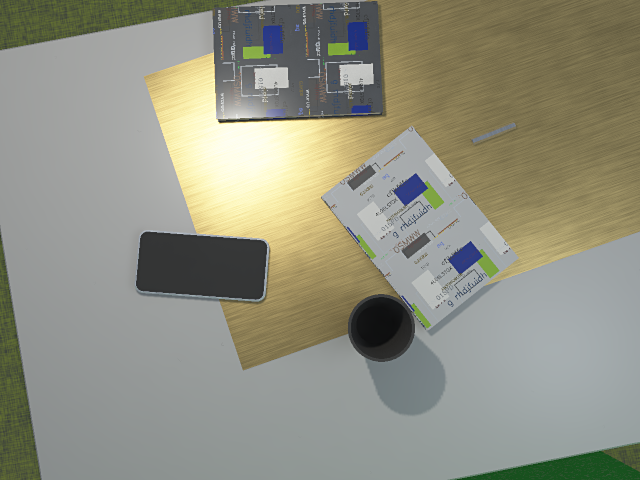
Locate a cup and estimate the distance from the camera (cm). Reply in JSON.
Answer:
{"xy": [381, 327], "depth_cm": 89.0}

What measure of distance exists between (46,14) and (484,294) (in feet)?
4.656

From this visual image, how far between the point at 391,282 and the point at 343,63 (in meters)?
0.251

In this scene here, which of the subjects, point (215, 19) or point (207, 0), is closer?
point (215, 19)

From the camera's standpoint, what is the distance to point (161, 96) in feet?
2.995

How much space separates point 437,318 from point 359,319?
0.281ft

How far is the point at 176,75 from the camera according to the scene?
0.915 meters

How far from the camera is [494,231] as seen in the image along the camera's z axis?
2.916 ft

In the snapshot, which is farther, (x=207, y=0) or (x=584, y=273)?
(x=207, y=0)

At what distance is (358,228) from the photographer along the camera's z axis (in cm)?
88.9

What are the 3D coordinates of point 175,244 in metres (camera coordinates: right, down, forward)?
(-0.160, 0.005, 0.892)

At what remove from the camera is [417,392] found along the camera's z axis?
88.9 centimetres

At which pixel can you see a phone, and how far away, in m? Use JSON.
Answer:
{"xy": [202, 265], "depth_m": 0.890}

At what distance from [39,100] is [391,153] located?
0.403m

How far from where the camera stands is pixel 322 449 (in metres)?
0.884

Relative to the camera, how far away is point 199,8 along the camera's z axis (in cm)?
189.0

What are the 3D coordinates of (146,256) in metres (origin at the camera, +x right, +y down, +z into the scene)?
(-0.192, 0.018, 0.891)

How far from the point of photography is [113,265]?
2.950 feet
